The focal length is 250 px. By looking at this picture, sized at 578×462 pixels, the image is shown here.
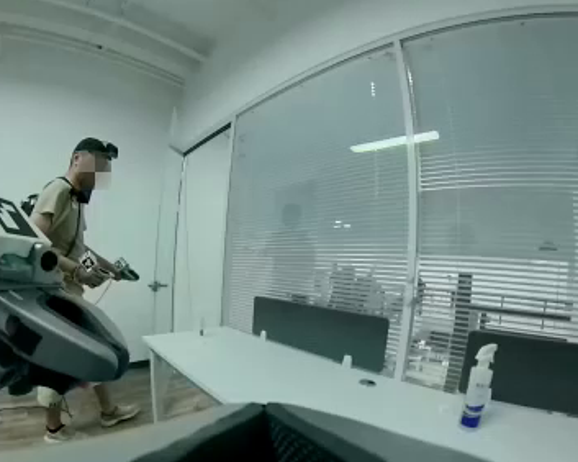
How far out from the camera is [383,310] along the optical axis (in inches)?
39.89

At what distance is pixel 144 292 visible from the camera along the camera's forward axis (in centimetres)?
236.9

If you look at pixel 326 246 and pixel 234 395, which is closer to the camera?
pixel 234 395

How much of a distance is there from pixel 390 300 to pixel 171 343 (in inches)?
45.55

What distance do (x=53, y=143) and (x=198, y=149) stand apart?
5.450ft

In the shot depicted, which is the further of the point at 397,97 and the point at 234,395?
the point at 397,97

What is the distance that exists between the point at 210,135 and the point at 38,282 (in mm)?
2540

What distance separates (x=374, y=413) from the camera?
24.72 inches

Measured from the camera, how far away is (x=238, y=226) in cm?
181.0

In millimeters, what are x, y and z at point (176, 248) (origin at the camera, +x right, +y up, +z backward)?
(-1251, -162, -2585)

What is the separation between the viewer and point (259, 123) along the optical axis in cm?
188.7

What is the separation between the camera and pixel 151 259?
8.167 feet

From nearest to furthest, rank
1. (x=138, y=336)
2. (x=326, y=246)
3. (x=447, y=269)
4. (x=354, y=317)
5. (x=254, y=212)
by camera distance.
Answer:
(x=447, y=269), (x=354, y=317), (x=326, y=246), (x=254, y=212), (x=138, y=336)

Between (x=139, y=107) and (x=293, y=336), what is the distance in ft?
10.541

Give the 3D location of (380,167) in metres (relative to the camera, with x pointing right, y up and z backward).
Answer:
(0.436, 0.308, -1.175)

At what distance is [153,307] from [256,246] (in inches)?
64.97

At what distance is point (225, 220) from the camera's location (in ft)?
6.230

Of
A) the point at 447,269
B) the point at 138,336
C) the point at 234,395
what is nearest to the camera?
the point at 234,395

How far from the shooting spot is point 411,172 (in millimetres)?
1068

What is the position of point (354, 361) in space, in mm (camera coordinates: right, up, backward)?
(310, -580, -1010)

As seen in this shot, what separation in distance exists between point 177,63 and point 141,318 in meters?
3.310

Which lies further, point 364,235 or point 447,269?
point 364,235

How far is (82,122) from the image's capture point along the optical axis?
225.7cm
